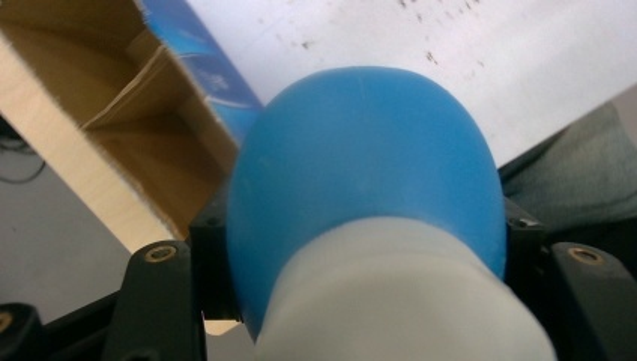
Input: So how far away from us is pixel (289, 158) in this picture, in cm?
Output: Depth: 7.9 centimetres.
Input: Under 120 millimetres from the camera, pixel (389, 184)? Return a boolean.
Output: true
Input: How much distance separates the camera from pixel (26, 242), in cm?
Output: Its depth is about 126.4 centimetres.
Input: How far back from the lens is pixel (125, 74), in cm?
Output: Close to 35.9 centimetres.
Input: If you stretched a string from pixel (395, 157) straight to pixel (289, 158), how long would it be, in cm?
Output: About 2.5 centimetres apart.
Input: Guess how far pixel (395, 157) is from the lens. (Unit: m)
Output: Around 0.075 metres.
